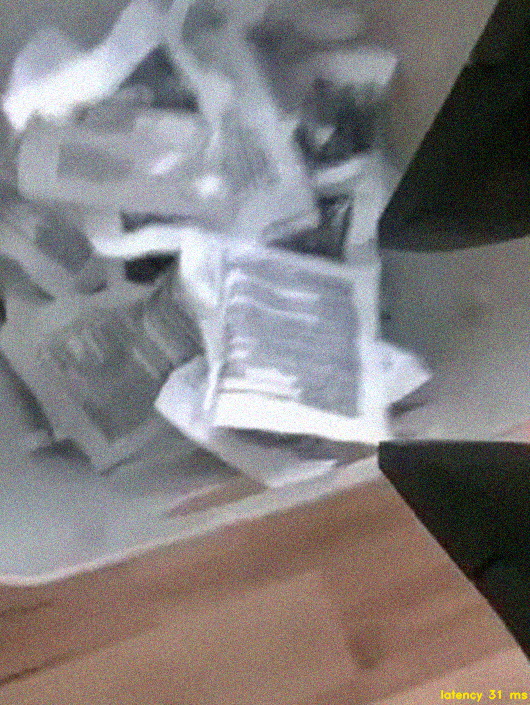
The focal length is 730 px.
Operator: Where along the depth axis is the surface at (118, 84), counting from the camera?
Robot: The distance between the camera and the surface at (118, 84) comes out to 17.3 centimeters.
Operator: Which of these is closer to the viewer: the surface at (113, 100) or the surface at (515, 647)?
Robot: The surface at (113, 100) and the surface at (515, 647) differ in depth, and the closer of them is the surface at (113, 100).
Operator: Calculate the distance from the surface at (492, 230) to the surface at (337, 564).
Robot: Measured in 3D, the distance from the surface at (492, 230) to the surface at (337, 564) is 13.5 centimeters.
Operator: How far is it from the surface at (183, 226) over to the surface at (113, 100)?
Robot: The surface at (183, 226) and the surface at (113, 100) sit about 3.2 centimeters from each other.
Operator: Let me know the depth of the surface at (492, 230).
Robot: The camera sees the surface at (492, 230) at a depth of 9.6 centimeters.
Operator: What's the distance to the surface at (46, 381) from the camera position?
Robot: The camera is separated from the surface at (46, 381) by 19.0 centimeters.
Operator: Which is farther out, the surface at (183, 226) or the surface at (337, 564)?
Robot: Comparing the surface at (337, 564) and the surface at (183, 226), the more distant object is the surface at (337, 564).
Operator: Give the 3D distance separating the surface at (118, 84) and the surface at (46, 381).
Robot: The distance of the surface at (118, 84) from the surface at (46, 381) is about 7.5 centimeters.
